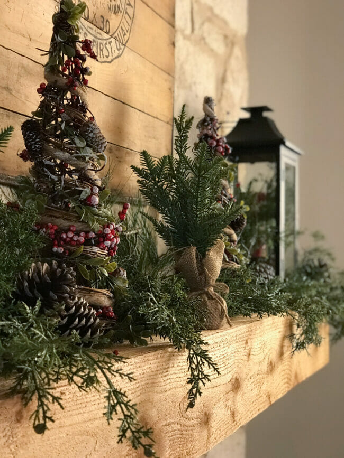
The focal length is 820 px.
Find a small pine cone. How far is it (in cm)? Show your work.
Pixel: (46, 285)
Edge pixels: (16, 287), (75, 283)
Apparent size = sqrt((75 - 16)^2 + (287 - 283)^2) = 59 px
Actual size: about 7.3 cm
Depth = focal length * actual size / apparent size = 820 * 7.3 / 59 = 101.5 cm
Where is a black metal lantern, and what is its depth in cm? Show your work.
Pixel: (269, 182)
Edge pixels: (251, 108), (289, 268)
Apparent size = sqrt((289 - 251)^2 + (268 - 108)^2) = 164 px
Actual size: about 38.4 cm
Depth = focal length * actual size / apparent size = 820 * 38.4 / 164 = 192.0 cm
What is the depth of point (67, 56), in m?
1.13
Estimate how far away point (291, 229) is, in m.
2.06
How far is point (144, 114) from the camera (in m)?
1.62
